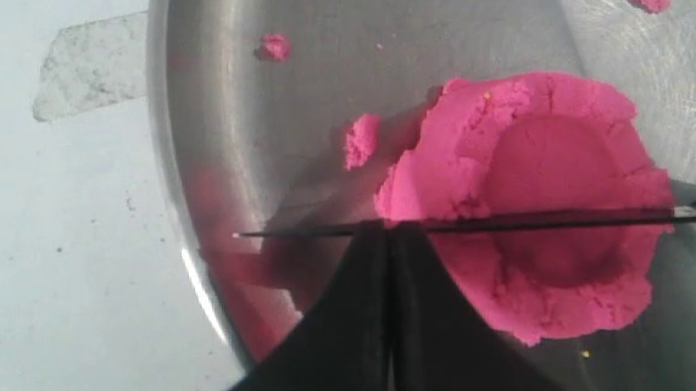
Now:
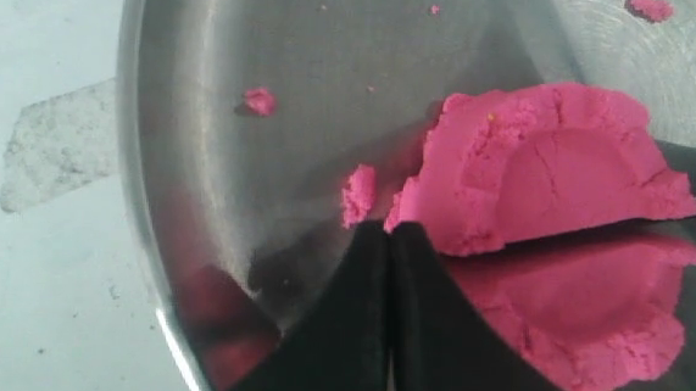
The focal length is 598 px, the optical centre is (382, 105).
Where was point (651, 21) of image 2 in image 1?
[648, 11]
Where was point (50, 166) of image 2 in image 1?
[81, 83]
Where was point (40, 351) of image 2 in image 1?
[59, 249]
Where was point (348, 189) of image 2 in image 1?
[351, 134]
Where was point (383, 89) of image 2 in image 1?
[391, 48]
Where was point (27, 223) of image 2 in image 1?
[56, 133]
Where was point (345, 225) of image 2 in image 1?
[347, 167]
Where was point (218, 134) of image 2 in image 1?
[236, 71]
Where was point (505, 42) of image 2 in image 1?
[508, 16]
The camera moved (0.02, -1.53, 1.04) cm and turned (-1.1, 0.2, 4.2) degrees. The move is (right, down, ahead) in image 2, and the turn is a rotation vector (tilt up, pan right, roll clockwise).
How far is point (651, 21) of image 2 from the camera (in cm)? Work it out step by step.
In image 1: (648, 11)
Lens distortion: small
Without the rotation = (648, 11) rotated by (1.1, -0.2, -4.2) degrees = (638, -20)
Parallax in y = -20 - 21 = -41 px
Pixels from centre = -20 - 105 = -125 px
Depth = (focal length * move down - pixels from centre * move ahead) / parallax = (598 * (-1.53) - (-125) * 1.04) / (-41) = (-914.94 - (-130)) / (-41) = -784.94 / (-41) = 19.1 cm
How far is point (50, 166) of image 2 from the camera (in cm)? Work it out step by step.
In image 1: (81, 83)
Lens distortion: small
Without the rotation = (81, 83) rotated by (1.1, -0.2, -4.2) degrees = (77, 94)
Parallax in y = 94 - 166 = -72 px
Pixels from centre = 94 - 105 = -11 px
Depth = (focal length * move down - pixels from centre * move ahead) / parallax = (598 * (-1.53) - (-11) * 1.04) / (-72) = (-914.94 - (-11.44)) / (-72) = -903.5 / (-72) = 12.5 cm
